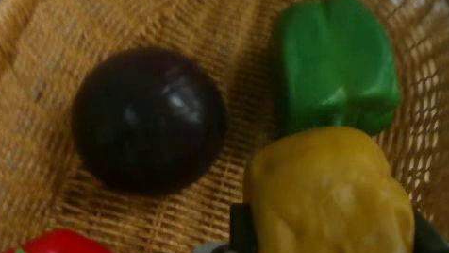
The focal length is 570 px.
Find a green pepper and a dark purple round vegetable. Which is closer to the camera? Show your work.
Green pepper: at (337, 63), depth ≈ 29.7 cm
Dark purple round vegetable: at (148, 121), depth ≈ 26.9 cm
Depths: 26.9 < 29.7
Answer: dark purple round vegetable
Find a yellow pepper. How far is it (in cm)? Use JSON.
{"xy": [333, 220], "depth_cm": 15.6}
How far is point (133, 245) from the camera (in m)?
0.32
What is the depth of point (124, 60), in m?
0.28
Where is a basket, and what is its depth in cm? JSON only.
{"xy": [17, 101], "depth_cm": 31.3}
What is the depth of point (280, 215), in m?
0.16
